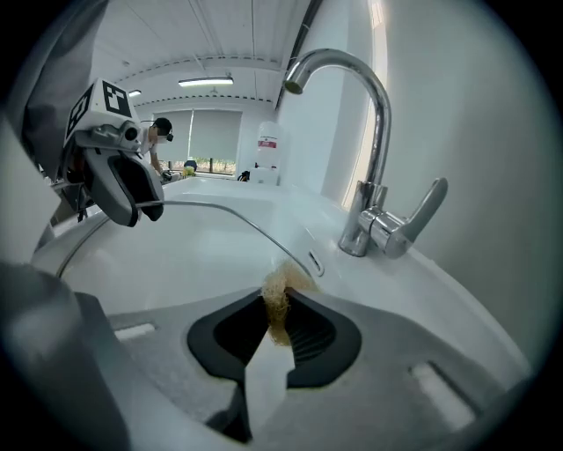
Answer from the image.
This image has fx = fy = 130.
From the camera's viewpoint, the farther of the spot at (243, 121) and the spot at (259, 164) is the spot at (243, 121).
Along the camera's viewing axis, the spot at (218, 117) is 3.40 meters out.
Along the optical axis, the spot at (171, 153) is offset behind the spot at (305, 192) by 3.11 meters.
